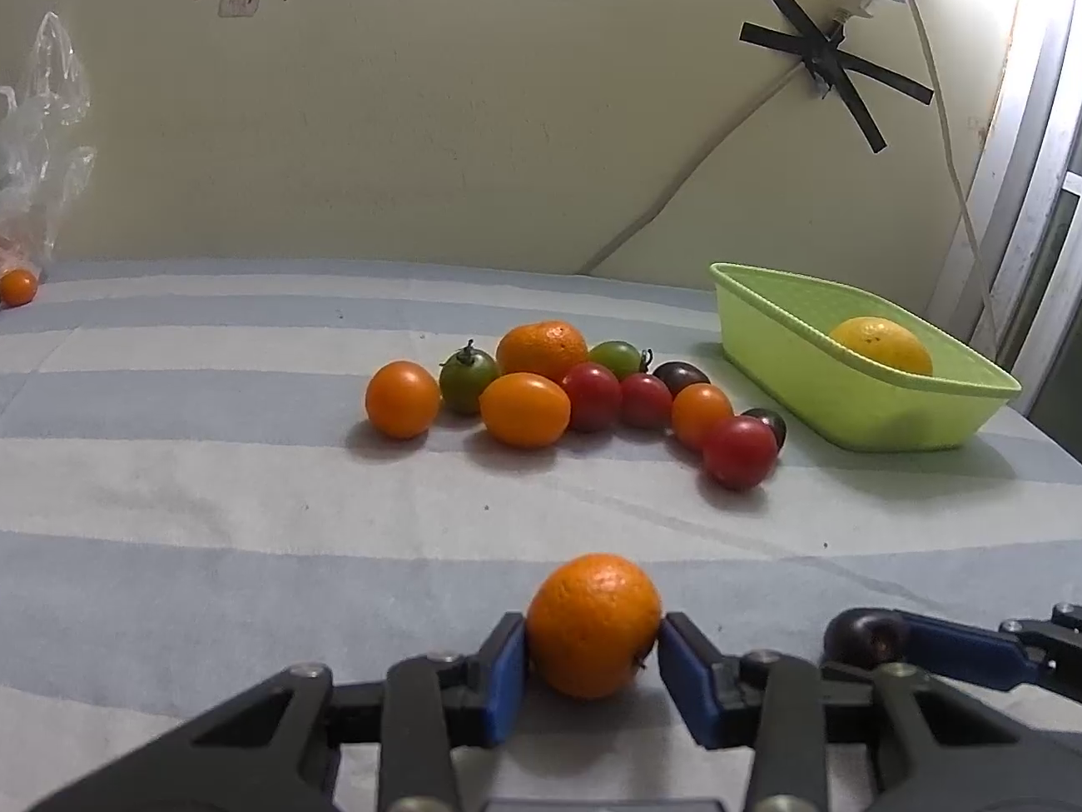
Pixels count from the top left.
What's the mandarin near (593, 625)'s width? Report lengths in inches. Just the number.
1.2

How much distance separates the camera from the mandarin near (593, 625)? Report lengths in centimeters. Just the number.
13.6

